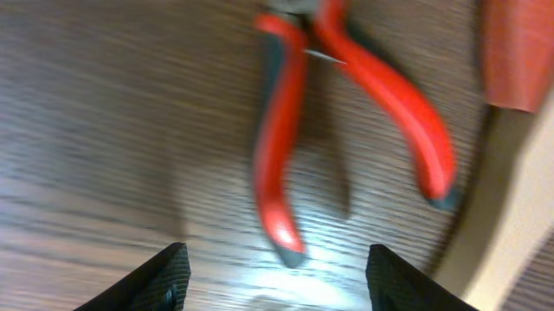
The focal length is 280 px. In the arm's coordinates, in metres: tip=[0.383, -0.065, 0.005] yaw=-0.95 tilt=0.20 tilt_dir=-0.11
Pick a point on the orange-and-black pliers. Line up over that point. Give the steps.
Orange-and-black pliers: pixel (387, 86)
Where the gripper would land: (272, 249)
Offset right in the image ≈ 0.036 m
Offset up in the image ≈ 0.055 m
Image right, in the arm's axes = (cos(yaw), sin(yaw)) = (cos(-0.95), sin(-0.95)) = (0.582, -0.813)
Image up, in the arm's axes = (-sin(yaw), cos(yaw)) = (0.813, 0.582)
Move = offset right * image right + offset up * image up = 0.036 * (0.582, -0.813) + 0.055 * (0.813, 0.582) = (0.066, 0.003) m
Goal = tip + move = (0.383, -0.065) + (0.066, 0.003) = (0.449, -0.062) m
Length of the move = sqrt(0.066^2 + 0.003^2) = 0.066 m
Lined up to begin with (within 0.02 m)? 0.066 >= 0.02, so no
